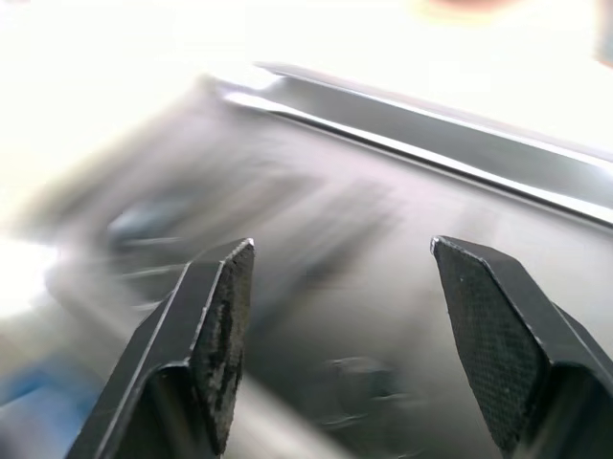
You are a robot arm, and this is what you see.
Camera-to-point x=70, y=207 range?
About 212 millimetres.
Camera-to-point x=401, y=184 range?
About 215 millimetres.
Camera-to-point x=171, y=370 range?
About 57 millimetres.
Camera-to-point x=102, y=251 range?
About 194 millimetres.
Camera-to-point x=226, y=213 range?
About 209 millimetres.
